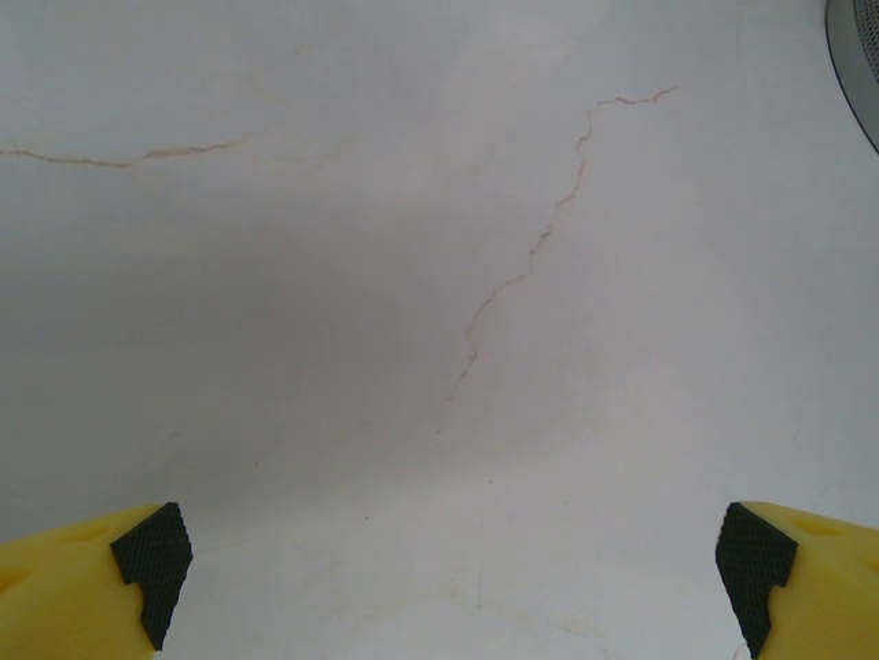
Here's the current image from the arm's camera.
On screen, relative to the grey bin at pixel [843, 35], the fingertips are lower.
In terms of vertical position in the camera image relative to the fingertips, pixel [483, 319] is further up.
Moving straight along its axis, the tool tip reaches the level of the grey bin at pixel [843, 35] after 34.4 centimetres.
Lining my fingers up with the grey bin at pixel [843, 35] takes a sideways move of 26.8 centimetres right.
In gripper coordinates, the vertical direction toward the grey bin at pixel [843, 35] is up.
